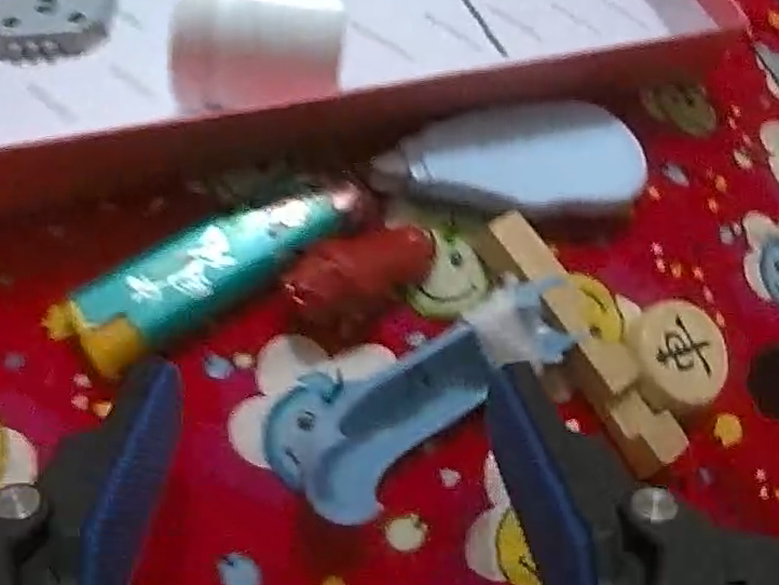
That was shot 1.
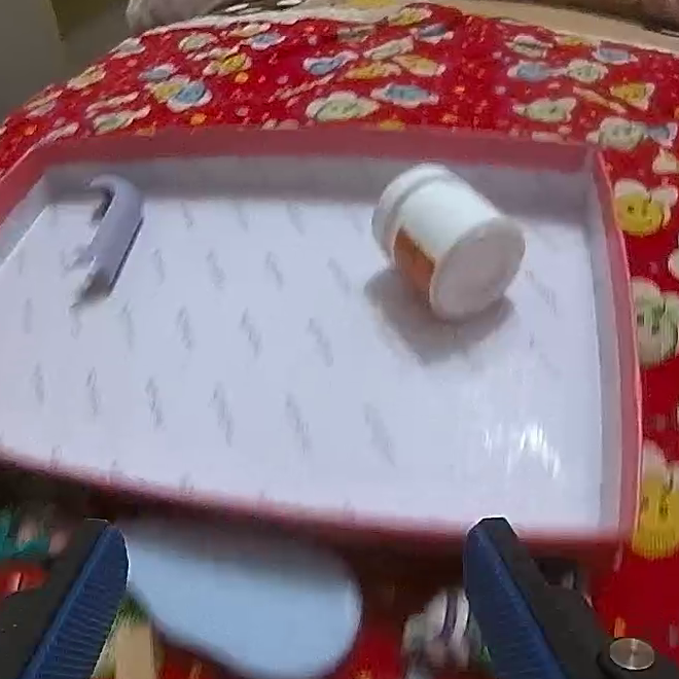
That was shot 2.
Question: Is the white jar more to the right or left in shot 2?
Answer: right

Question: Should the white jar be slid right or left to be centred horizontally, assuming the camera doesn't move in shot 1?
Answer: right

